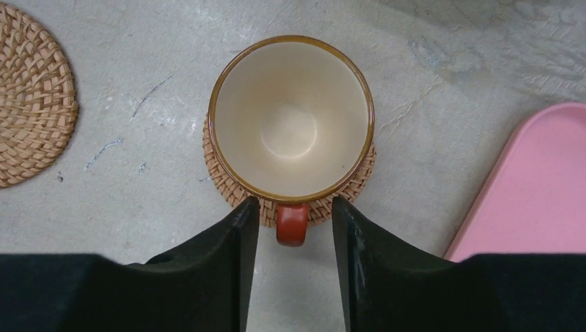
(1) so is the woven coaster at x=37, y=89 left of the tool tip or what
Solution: Yep
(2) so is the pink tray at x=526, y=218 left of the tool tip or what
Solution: Nope
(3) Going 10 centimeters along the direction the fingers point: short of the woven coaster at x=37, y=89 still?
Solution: Nope
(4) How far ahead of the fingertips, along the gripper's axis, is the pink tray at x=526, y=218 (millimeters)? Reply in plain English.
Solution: Projected onto the approach axis, the distance from the fingertips to the pink tray at x=526, y=218 comes to 9 millimeters.
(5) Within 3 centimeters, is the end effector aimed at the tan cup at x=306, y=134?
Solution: Yep
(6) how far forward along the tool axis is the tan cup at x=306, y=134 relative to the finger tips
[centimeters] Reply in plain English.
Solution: The axial distance from the jaws to the tan cup at x=306, y=134 is 3.7 centimeters.
